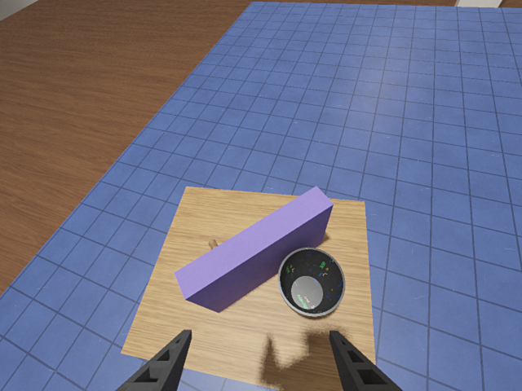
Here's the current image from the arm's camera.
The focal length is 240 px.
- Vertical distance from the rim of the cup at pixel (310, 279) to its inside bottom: 7.5 centimeters
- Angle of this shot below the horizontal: 58 degrees
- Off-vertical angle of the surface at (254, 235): 90 degrees
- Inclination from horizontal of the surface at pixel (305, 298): 0 degrees
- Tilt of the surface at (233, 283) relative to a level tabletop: 90 degrees
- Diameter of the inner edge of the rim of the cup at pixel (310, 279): 6.6 centimeters
